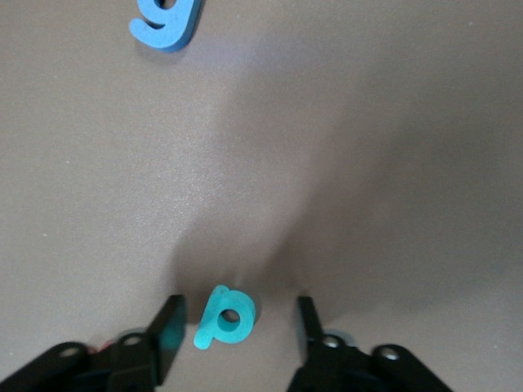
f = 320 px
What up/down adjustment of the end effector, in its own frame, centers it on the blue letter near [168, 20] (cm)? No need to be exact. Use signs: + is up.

+14

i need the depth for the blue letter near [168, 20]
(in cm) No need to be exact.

13

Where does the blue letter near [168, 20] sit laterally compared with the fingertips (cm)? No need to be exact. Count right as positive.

-3

